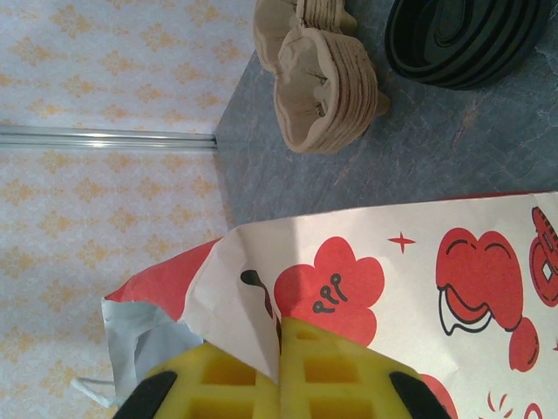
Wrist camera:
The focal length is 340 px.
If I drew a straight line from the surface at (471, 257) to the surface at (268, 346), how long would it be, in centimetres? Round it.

~11 centimetres

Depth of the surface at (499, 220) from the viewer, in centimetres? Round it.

~15 centimetres

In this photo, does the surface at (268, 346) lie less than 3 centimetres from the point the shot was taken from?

no

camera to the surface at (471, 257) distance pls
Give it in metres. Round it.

~0.14 metres

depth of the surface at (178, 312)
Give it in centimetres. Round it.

~8 centimetres

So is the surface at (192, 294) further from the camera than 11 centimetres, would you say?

no

